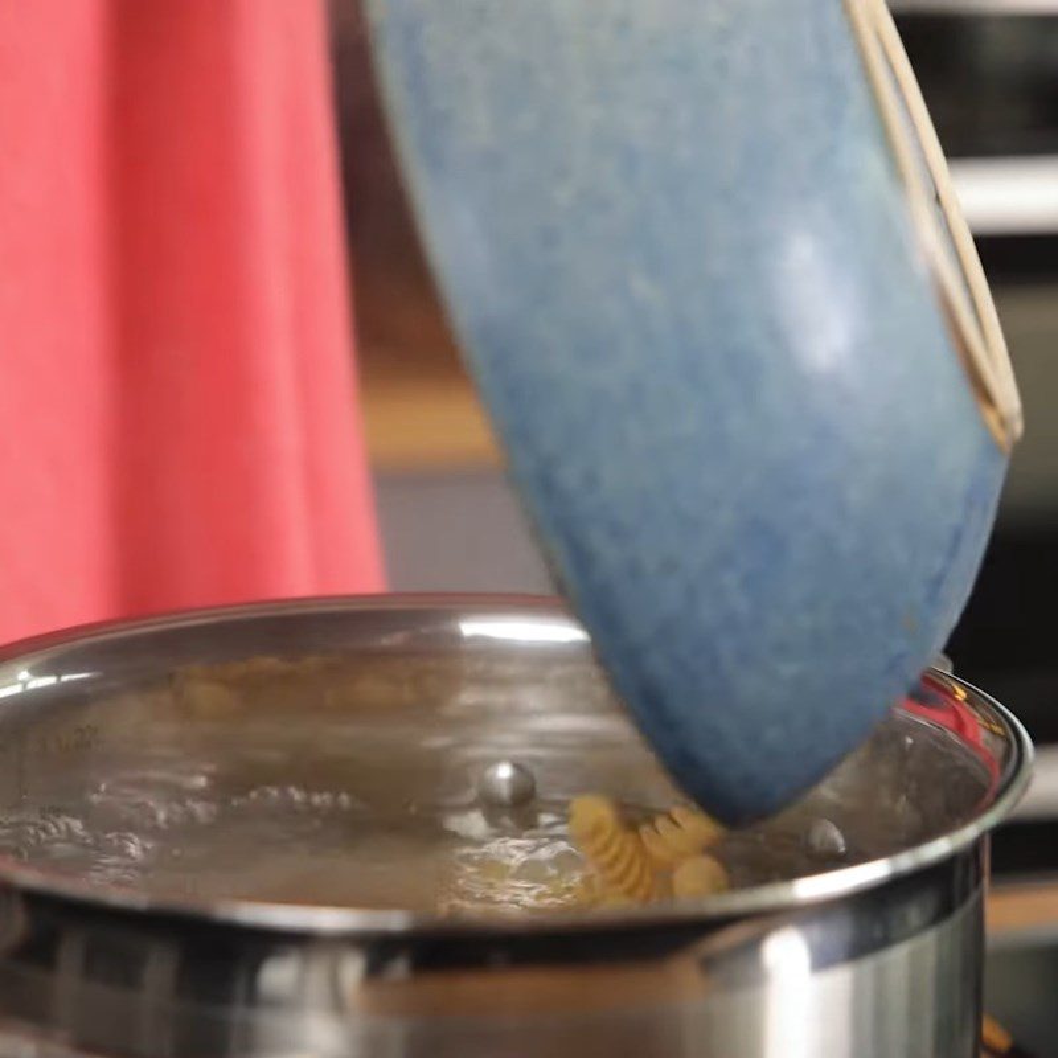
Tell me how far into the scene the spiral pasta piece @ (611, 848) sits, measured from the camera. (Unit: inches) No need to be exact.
26 inches.

